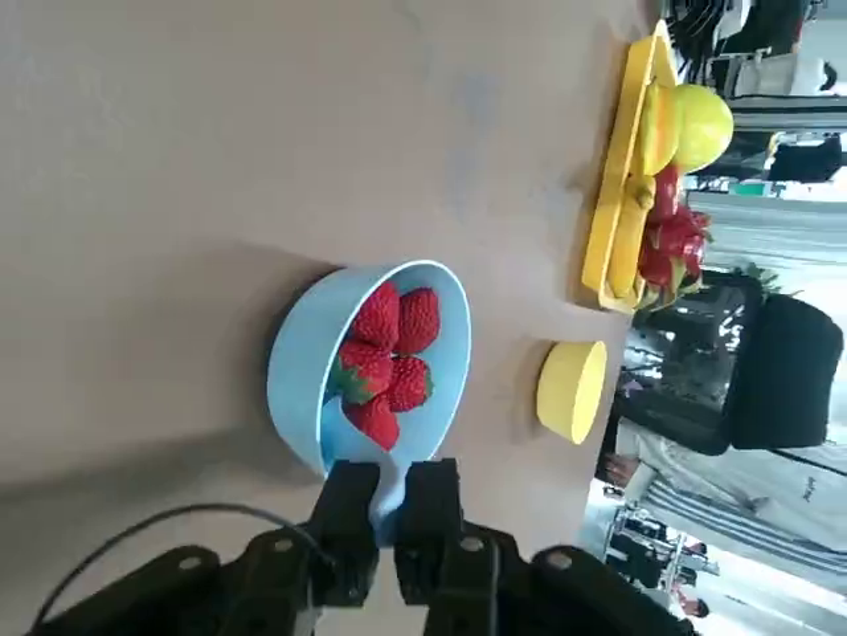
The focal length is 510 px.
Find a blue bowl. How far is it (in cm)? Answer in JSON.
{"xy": [312, 427], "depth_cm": 19.5}
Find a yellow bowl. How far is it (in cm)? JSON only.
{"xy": [572, 378], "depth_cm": 52.5}
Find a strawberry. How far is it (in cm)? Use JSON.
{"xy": [418, 305], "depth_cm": 26.0}
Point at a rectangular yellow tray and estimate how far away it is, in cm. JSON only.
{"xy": [649, 58], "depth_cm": 56.5}
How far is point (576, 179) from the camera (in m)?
0.530
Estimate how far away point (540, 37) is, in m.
0.397
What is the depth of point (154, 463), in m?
0.195
